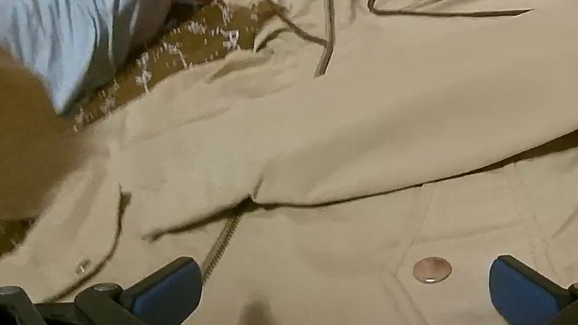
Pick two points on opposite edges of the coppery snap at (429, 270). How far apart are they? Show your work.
True span ≈ 1.6 cm
Edges: (412, 270), (452, 270)
Span in the image = 452 - 412 = 40 px
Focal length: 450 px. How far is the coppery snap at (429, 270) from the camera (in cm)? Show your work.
Distance from the camera = focal length · true span / span in the image = 450 · 1.6 / 40 = 18.0 cm
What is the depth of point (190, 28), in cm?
87.5
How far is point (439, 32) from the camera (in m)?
0.365
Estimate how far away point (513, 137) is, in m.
0.213
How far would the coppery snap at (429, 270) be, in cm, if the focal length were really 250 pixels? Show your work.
Distance from the camera = focal length · true span / span in the image = 250 · 1.6 / 40 = 10.0 cm
